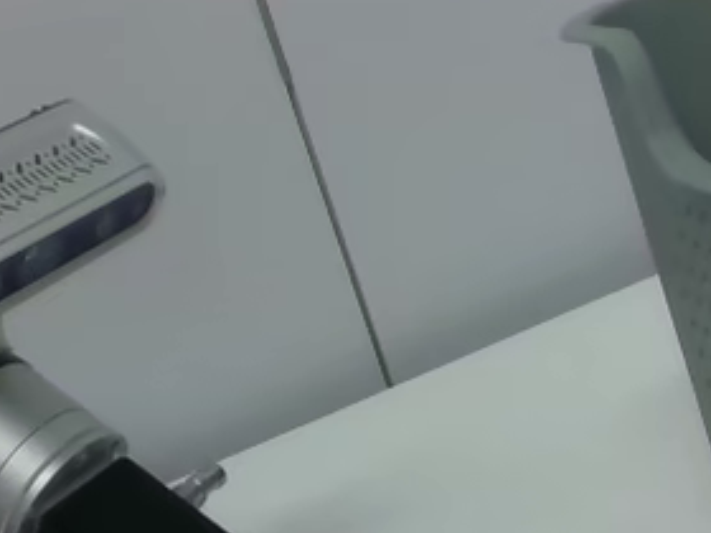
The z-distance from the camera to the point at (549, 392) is 29.7 in.
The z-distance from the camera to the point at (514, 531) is 24.5 in.
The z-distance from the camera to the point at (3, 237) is 17.5 in.
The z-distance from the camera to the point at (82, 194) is 18.2 in.
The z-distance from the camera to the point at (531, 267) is 35.0 in.
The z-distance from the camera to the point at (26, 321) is 31.9 in.
